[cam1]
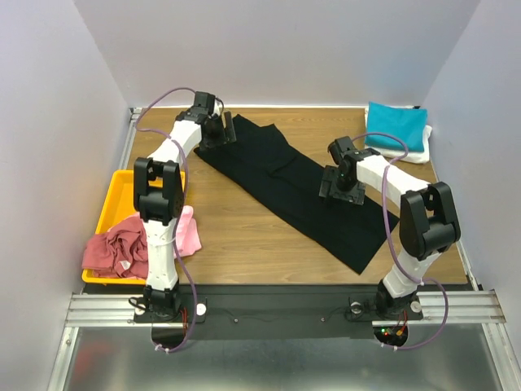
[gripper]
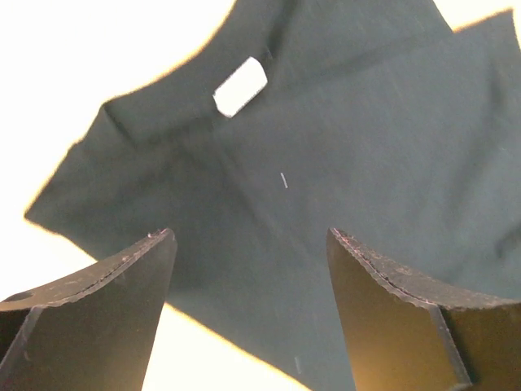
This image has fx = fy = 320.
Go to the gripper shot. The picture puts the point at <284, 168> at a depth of 0.206 m.
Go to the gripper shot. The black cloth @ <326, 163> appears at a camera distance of 0.212 m.
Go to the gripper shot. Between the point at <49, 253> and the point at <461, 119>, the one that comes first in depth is the point at <49, 253>.
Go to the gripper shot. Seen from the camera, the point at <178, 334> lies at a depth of 0.224 m.
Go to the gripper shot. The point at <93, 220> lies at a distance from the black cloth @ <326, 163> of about 0.148 m.
